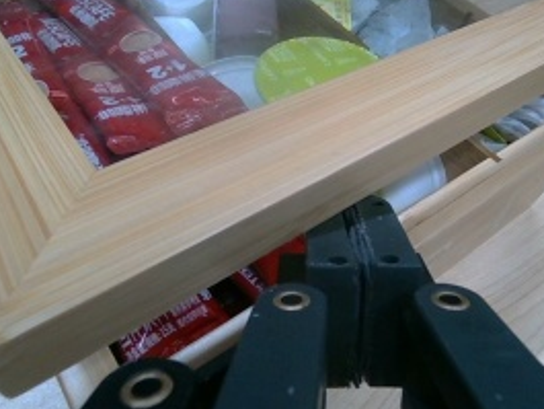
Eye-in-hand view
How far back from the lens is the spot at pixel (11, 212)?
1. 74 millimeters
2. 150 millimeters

1

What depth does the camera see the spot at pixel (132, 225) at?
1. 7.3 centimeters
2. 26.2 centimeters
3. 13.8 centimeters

1

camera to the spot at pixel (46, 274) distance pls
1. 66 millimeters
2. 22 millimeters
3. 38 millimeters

1

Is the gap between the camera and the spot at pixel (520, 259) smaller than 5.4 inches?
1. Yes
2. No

2

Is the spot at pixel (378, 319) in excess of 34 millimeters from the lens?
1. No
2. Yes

2

